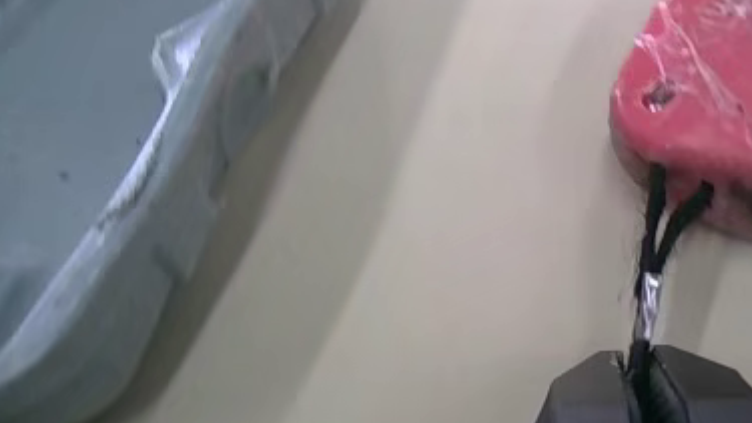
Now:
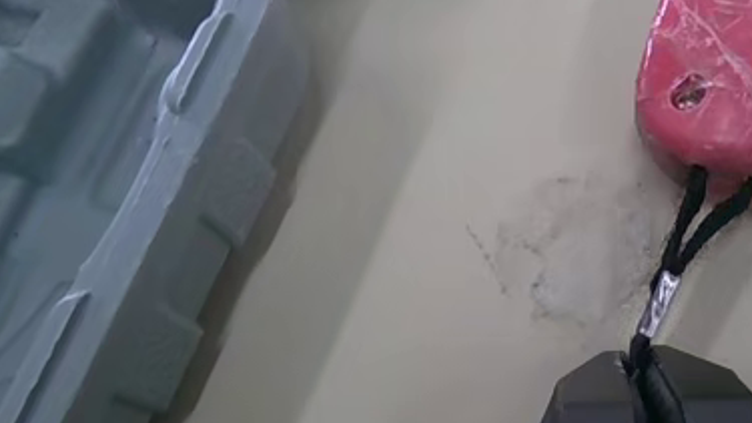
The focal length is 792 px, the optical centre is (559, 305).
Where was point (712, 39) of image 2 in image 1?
moved
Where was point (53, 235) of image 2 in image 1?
out of view
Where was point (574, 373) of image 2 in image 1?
on the gripper
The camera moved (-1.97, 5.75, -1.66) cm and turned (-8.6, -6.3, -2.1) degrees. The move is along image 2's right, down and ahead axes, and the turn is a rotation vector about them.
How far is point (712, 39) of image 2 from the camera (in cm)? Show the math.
In image 1: it moved, so can't triangulate
Depth by eye ~ 10.1 cm
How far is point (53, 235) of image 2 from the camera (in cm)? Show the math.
In image 1: out of view, so can't triangulate
Depth by eye ~ 11.2 cm
